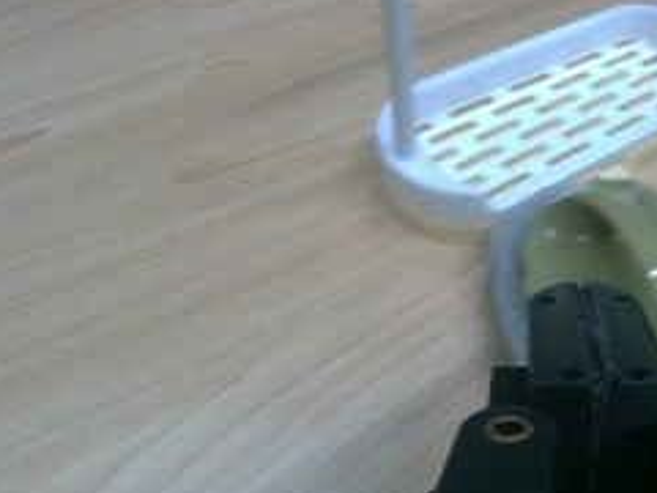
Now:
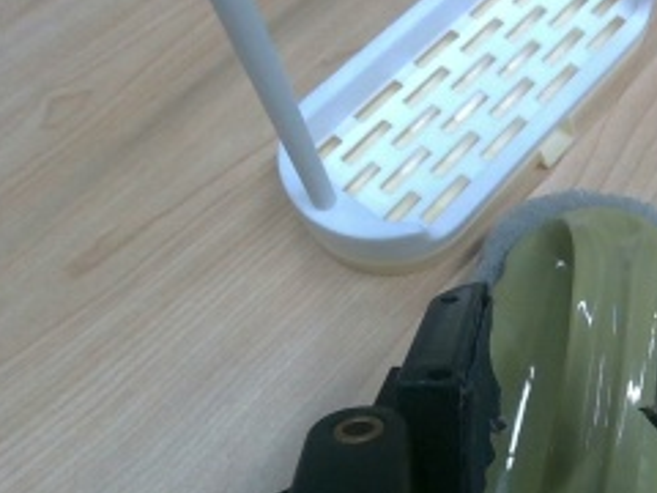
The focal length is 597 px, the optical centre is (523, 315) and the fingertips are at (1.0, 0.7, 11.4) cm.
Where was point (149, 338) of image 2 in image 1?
[222, 240]
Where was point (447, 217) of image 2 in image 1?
[505, 197]
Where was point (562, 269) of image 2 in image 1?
[587, 242]
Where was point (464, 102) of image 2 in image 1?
[543, 122]
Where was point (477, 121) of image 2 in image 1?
[550, 138]
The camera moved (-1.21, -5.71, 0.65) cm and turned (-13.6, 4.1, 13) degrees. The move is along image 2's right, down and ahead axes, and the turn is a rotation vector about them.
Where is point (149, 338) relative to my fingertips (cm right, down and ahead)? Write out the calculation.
In image 1: (222, 240)
Lens distortion: small
With the camera's turn undone = (222, 240) rotated by (13.6, -4.1, -13) degrees = (123, 167)
Disparity in y = 167 − 338 = -171 px
Pixels from centre = 167 − 315 = -148 px
Depth = (focal length × move down − pixels from centre × move ahead) / disparity = (597 × (-5.71) − (-148) × 0.65) / (-171) = (-3408.87 − (-96.2)) / (-171) = -3312.67 / (-171) = 19.4 cm
Right of the camera ≈ -12.3 cm
Down from the camera ≈ 0.7 cm
Offset = (right, down, depth) − fingertips = (-12.3, 0.7, 19.4) − (1.0, 0.7, 11.4) = (-13.3, 0.0, 8.0) cm
Between the fingers? no
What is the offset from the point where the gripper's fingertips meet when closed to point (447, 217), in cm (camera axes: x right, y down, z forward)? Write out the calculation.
In image 1: (505, 197)
Lens distortion: small
With the camera's turn undone = (505, 197) rotated by (13.6, -4.1, -13) degrees = (414, 52)
Disparity in y = 52 − 217 = -165 px
Pixels from centre = 52 − 315 = -263 px
Depth = (focal length × move down − pixels from centre × move ahead) / disparity = (597 × (-5.71) − (-263) × 0.65) / (-165) = (-3408.87 − (-170.95)) / (-165) = -3237.92 / (-165) = 19.6 cm
Right of the camera = (x − centre x) × depth / focal length = (447 − 523) × 19.6 / 597 = -2.5 cm
Down from the camera = (y − centre y) × depth / focal length = (217 − 315) × 19.6 / 597 = -3.2 cm
Offset = (right, down, depth) − fingertips = (-2.5, -3.2, 19.6) − (1.0, 0.7, 11.4) = (-3.5, -3.9, 8.2) cm
Between the fingers? no
